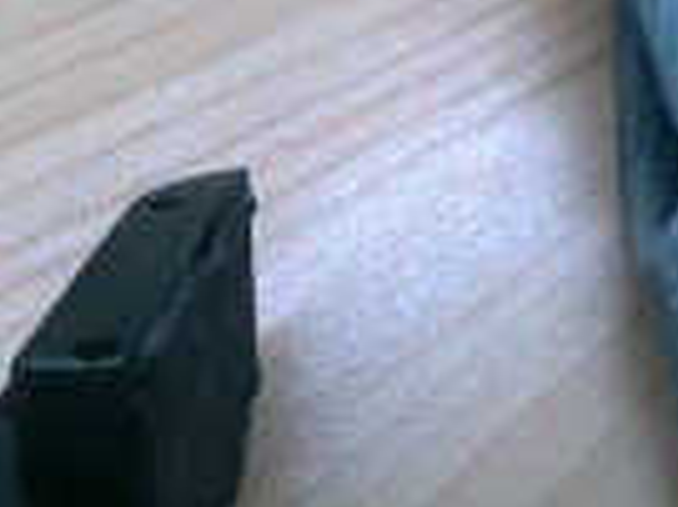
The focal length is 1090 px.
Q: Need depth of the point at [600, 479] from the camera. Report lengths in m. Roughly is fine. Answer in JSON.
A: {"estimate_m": 0.10}
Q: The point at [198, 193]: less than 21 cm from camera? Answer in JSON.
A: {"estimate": true}
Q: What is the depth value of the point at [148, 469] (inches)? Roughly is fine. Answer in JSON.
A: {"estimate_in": 3}
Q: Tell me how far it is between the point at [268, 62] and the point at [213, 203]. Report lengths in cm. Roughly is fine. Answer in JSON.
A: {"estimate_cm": 4}
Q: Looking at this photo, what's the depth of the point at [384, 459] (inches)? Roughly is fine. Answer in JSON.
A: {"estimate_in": 4}
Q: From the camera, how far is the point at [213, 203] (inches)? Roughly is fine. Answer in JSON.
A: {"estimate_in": 4}
